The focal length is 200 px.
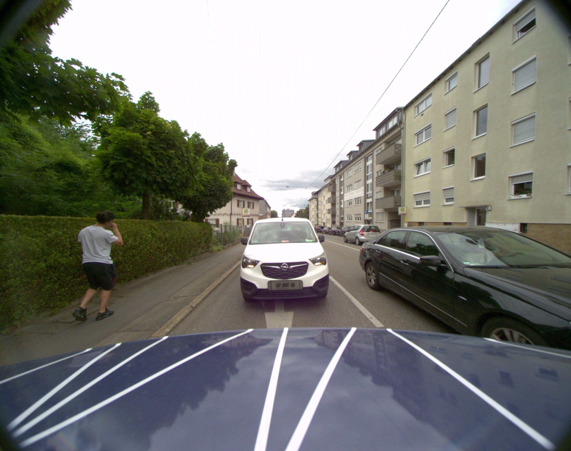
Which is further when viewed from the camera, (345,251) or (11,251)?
(345,251)

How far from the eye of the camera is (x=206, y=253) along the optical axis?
10.4 m

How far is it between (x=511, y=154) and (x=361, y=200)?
2077cm

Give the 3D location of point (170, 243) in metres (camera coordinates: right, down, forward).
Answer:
(-3.82, 0.52, 6.61)

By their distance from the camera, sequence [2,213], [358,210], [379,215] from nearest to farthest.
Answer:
1. [2,213]
2. [379,215]
3. [358,210]

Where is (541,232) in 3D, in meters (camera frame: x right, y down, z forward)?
(12.70, 0.25, 10.01)

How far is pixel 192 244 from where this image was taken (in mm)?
8330

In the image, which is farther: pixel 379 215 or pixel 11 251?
pixel 379 215

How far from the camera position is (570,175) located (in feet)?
29.6

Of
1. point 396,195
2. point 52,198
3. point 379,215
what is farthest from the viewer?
point 379,215

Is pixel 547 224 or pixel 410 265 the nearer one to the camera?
pixel 410 265

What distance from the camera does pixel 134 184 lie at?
17.2 ft

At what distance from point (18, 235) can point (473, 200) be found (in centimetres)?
1956

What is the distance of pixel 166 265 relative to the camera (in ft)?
21.5

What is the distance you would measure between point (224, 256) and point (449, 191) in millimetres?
17170

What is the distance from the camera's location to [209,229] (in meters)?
10.6

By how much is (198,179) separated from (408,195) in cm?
2021

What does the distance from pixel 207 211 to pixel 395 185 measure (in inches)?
852

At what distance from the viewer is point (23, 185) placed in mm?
6647

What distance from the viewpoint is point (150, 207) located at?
11.5 metres

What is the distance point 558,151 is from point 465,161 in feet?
15.7

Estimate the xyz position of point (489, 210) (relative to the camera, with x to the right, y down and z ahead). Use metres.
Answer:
(12.47, -1.04, 12.31)

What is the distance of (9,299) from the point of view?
8.97ft
